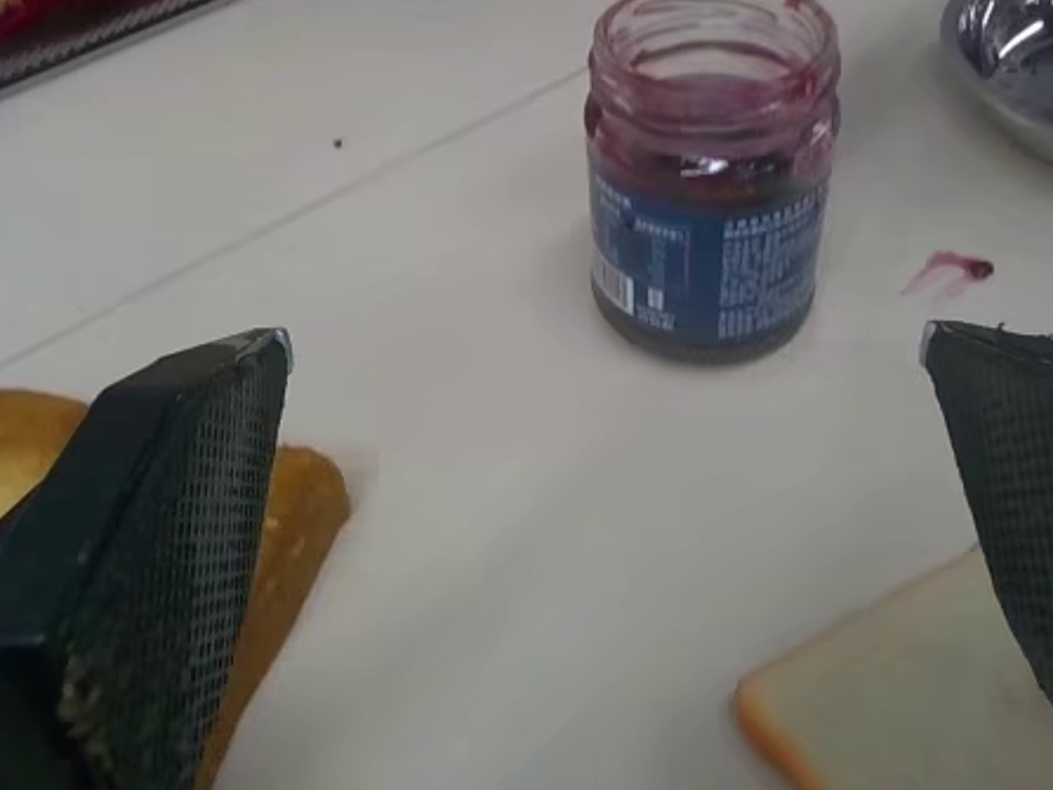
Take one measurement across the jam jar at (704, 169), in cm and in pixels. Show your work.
Real span ≈ 5.3 cm
Endpoints: (587, 169), (830, 169)
Span in pixels = 830 - 587 = 243 px
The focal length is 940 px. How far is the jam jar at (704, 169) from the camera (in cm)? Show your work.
Depth = focal length · real span / span in pixels = 940 · 5.3 / 243 = 20.5 cm
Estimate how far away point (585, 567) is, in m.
0.193
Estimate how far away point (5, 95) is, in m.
0.367
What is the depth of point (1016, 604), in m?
0.085
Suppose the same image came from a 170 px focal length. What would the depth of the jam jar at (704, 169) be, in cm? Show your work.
Depth = focal length · real span / span in pixels = 170 · 5.3 / 243 = 3.7 cm
